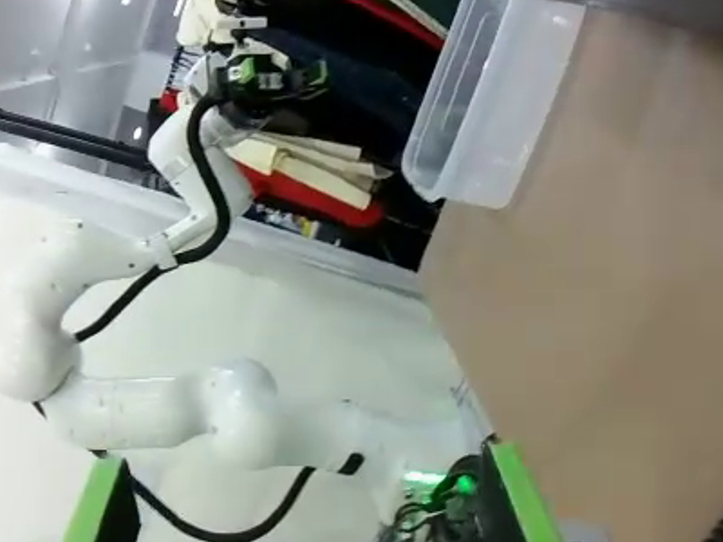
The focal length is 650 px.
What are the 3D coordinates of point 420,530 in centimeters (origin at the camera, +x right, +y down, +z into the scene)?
(9.3, 38.6, 92.4)

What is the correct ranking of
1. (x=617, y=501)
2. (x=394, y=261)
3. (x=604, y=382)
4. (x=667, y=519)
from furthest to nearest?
(x=394, y=261)
(x=604, y=382)
(x=617, y=501)
(x=667, y=519)

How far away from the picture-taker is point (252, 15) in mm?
1856

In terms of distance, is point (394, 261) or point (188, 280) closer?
point (188, 280)

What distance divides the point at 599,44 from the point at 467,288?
1.150 ft

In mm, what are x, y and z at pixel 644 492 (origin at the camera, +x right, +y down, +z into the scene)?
(203, 154, 416)

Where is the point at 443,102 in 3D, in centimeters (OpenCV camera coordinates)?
(11.9, -23.9, 90.4)

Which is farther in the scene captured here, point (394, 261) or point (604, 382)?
point (394, 261)

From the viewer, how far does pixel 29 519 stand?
7.377 ft

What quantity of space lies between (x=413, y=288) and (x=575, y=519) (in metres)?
1.85

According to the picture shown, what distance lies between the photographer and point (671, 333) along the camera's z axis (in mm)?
446

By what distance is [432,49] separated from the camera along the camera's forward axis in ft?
6.25

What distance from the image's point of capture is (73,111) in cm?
460.7

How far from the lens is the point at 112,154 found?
2149mm

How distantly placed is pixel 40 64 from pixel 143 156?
217.0 cm

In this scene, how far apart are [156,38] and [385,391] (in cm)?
531.7

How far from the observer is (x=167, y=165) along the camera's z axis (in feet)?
2.95

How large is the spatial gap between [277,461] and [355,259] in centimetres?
153.4

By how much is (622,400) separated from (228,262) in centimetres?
164.5

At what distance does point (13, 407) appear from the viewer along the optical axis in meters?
2.06

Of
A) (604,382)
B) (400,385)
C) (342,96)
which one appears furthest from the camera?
(400,385)

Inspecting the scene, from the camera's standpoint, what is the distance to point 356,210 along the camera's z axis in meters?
2.18

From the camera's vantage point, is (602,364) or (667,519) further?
(602,364)
